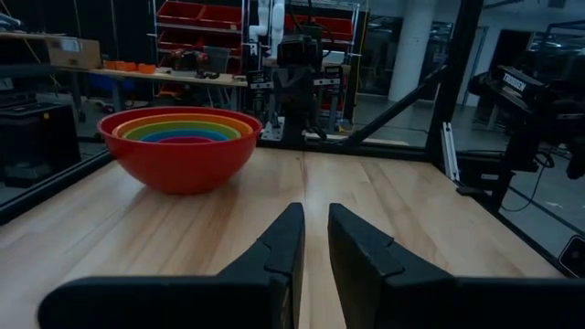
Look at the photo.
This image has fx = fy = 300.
deeper of the surface at (433,50) and the surface at (517,205): The surface at (433,50)
larger camera distance the surface at (484,136) or the surface at (127,149): The surface at (484,136)
the surface at (558,18) depth: 439 centimeters
less depth (the surface at (165,84) vs the surface at (498,20)): The surface at (165,84)
measured distance the surface at (127,149) to the surface at (517,205): 298 centimeters
